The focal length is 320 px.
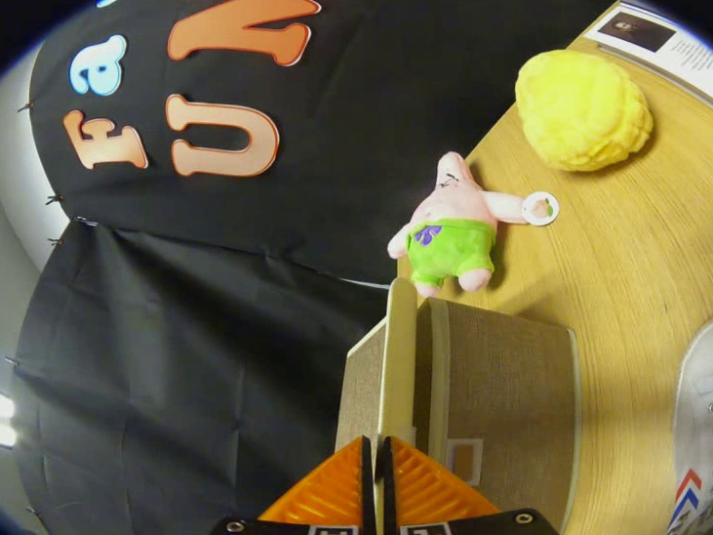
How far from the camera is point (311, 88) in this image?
552 millimetres

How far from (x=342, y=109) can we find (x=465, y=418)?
658 millimetres

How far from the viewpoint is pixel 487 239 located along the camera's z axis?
1.193 ft

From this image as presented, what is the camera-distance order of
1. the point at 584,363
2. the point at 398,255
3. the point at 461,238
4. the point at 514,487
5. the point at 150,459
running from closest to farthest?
the point at 514,487, the point at 584,363, the point at 461,238, the point at 398,255, the point at 150,459

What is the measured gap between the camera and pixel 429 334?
197mm

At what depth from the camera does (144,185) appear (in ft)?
2.63

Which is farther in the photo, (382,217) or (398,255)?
(382,217)

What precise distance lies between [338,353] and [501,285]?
2.132 ft

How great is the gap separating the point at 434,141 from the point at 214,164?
55.6 cm

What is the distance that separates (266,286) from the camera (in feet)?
3.18

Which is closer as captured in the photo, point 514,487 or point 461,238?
point 514,487

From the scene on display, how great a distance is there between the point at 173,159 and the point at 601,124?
0.91 metres

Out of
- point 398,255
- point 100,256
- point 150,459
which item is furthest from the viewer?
point 100,256

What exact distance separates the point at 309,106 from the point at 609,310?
65.8 cm

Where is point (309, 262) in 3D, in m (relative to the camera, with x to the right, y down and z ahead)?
(-0.156, -0.023, 1.061)

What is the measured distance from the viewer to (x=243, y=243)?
102.8 cm

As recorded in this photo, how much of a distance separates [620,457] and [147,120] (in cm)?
105.7

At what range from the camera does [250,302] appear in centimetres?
94.2

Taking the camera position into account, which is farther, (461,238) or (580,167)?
(461,238)

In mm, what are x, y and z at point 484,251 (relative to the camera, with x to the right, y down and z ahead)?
(151, -25, 362)

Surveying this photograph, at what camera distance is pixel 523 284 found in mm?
347

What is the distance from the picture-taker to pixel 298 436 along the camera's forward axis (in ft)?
2.50

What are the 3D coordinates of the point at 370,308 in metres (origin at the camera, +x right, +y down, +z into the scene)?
(0.043, 0.147, 1.015)
